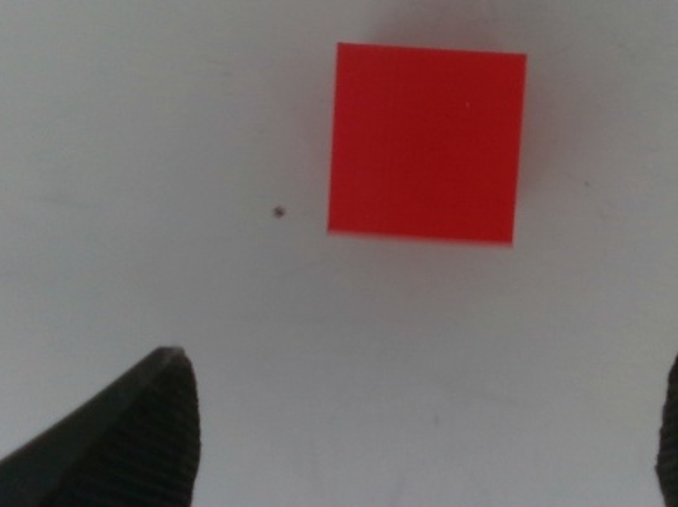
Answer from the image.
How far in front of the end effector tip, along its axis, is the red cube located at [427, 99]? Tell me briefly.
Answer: 10.0 centimetres from the fingertips.
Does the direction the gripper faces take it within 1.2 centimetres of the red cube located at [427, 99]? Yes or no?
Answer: no
